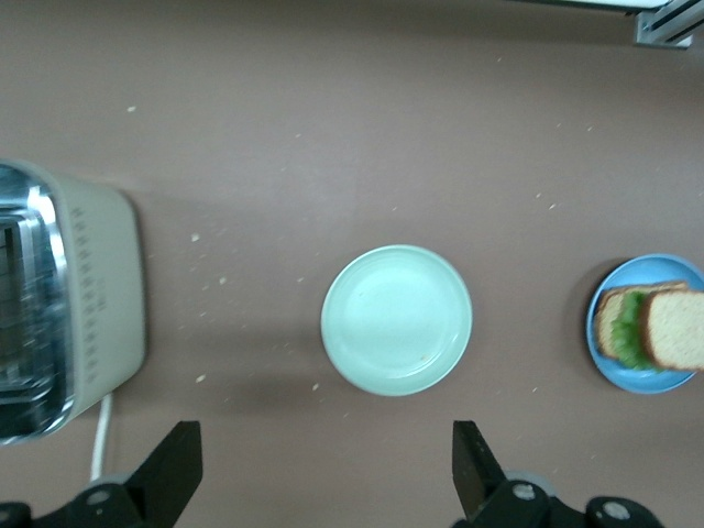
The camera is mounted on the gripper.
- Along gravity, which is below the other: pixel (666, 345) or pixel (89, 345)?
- pixel (666, 345)
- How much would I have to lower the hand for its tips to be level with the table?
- 40.5 centimetres
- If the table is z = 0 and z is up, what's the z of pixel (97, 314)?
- 13.3 centimetres
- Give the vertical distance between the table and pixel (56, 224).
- 17.4 centimetres
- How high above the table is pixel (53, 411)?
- 17.8 centimetres
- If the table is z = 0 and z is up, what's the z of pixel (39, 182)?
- 17.7 centimetres
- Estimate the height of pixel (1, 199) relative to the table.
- 18.2 centimetres
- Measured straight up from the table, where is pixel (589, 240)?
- 0.0 centimetres
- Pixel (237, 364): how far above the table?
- 0.0 centimetres
